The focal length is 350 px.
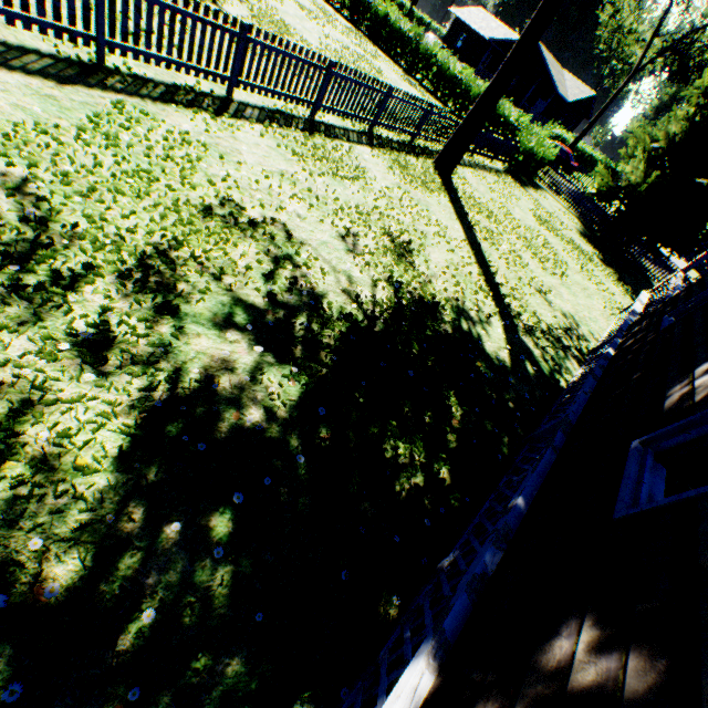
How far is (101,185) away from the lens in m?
4.46

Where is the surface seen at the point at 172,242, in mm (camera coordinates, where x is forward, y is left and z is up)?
(4500, 2313, 1413)

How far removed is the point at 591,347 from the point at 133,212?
10303mm

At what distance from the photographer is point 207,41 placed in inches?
374

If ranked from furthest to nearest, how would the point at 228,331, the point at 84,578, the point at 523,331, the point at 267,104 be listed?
the point at 267,104 > the point at 523,331 > the point at 228,331 > the point at 84,578

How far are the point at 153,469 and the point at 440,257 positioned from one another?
7.22 metres

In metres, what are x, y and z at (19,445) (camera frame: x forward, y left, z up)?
(2.53, 2.39, -0.65)

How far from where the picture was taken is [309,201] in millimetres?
6840

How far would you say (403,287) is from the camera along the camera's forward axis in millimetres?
6410

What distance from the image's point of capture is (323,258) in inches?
233

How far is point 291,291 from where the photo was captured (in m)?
5.02

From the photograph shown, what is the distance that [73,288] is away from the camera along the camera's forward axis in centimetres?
351

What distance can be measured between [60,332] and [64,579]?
2029 mm

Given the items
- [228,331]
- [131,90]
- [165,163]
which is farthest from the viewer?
[131,90]

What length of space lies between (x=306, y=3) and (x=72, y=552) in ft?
98.0

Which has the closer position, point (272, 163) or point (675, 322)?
point (675, 322)

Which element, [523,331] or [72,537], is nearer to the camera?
[72,537]

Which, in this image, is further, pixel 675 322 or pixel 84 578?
pixel 675 322

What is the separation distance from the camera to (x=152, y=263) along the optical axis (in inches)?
159

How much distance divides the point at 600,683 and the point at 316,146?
9849mm

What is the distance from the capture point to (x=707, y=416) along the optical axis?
8.07ft

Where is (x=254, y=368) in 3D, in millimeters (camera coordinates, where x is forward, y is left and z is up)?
(3949, 1105, -167)

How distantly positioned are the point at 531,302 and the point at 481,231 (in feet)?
9.26
